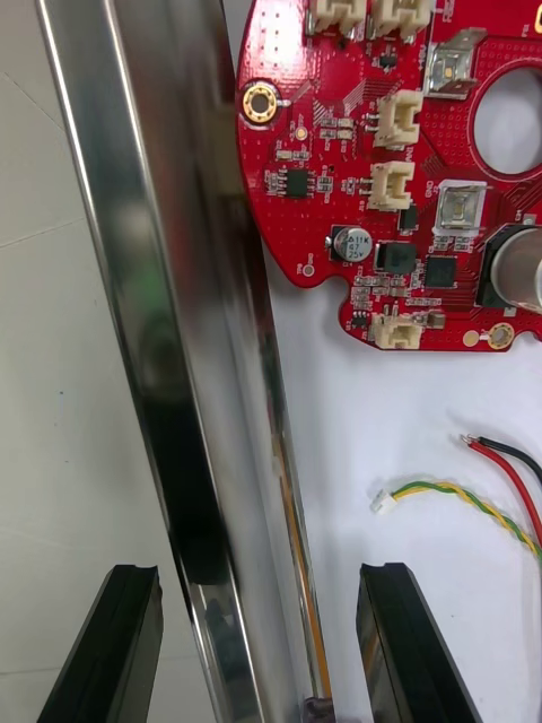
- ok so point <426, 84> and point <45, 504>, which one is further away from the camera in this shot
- point <45, 504>
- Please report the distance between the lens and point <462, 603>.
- 12.4 cm
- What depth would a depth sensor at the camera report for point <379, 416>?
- 10.9 cm
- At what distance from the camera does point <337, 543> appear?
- 12.0 cm
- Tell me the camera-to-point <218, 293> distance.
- 8.5 cm
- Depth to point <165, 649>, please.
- 13.5 cm
